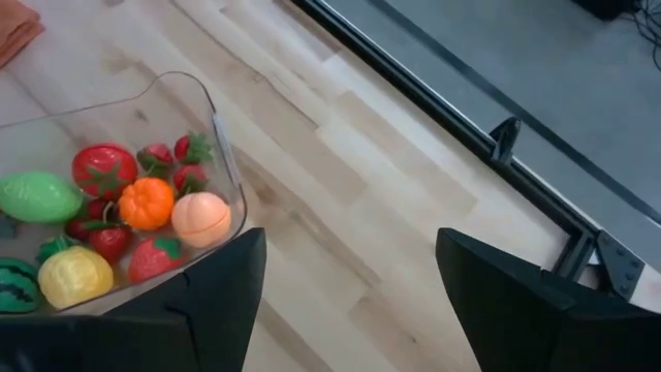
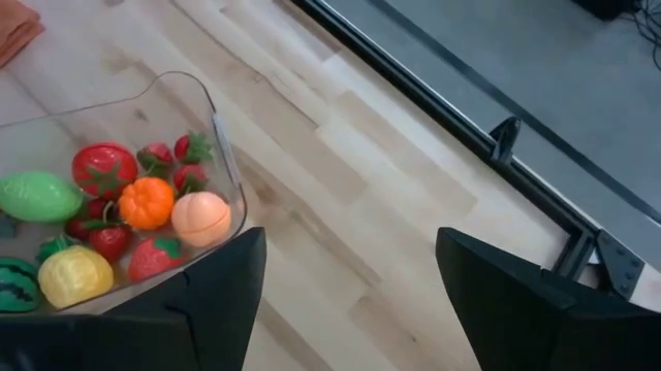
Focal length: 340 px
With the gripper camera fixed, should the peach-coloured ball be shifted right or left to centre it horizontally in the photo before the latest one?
Right
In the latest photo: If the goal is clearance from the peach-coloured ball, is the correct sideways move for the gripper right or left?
Right
